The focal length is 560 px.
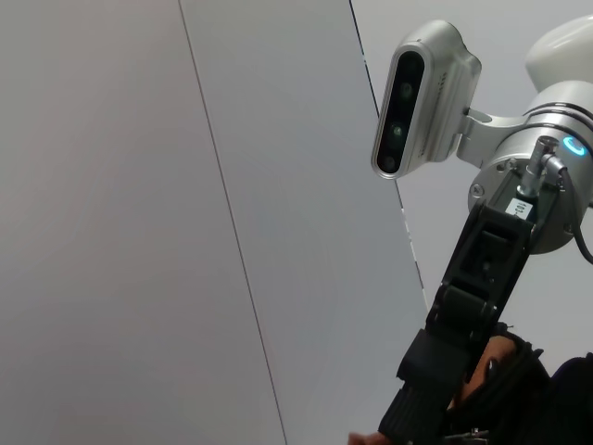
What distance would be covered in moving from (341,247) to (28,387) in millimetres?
444

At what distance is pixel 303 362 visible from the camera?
0.62m

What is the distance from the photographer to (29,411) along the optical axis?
0.37 m

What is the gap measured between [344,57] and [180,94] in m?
0.39

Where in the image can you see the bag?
(524, 390)

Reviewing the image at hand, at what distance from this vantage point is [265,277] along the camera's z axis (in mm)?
601

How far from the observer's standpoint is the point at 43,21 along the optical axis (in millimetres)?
446

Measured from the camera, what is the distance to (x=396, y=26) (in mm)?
894

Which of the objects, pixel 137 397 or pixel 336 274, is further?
pixel 336 274

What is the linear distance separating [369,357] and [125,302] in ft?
1.28

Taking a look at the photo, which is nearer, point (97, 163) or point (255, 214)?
point (97, 163)

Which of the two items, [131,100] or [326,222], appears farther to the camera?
[326,222]

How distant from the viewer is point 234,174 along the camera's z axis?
59.6cm

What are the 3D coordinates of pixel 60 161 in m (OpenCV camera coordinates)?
(-0.174, -0.048, 0.431)

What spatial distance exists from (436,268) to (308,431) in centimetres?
40.5

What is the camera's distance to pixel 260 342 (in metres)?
0.57

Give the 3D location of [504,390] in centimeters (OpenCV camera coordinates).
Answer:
(11.1, 8.6, 29.4)

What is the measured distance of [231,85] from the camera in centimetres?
62.2
